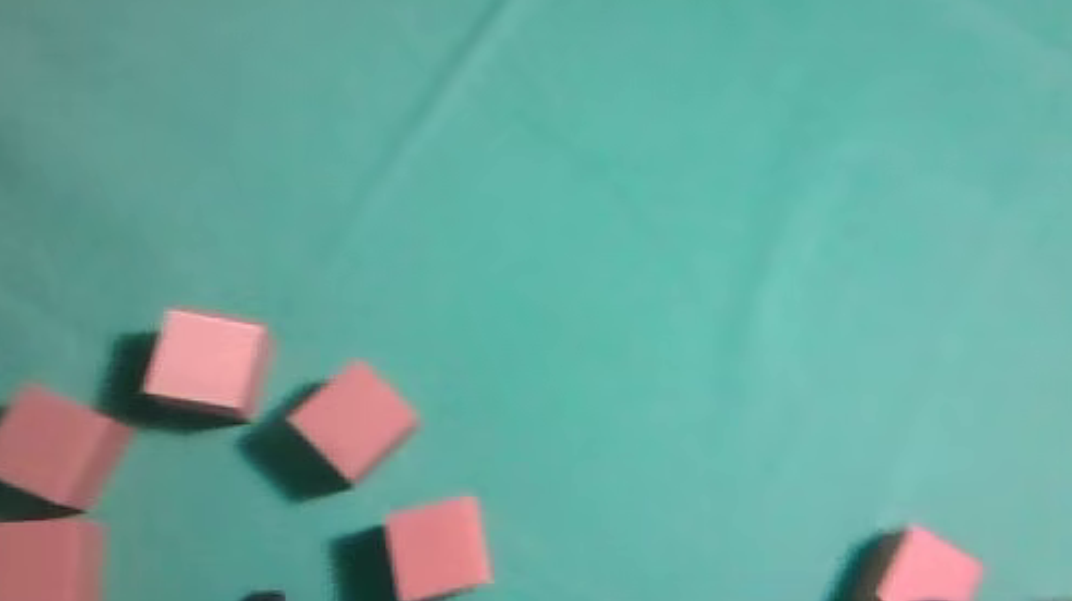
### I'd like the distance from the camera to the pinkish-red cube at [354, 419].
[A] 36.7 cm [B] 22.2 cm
A

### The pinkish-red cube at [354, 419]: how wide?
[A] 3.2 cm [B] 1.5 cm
A

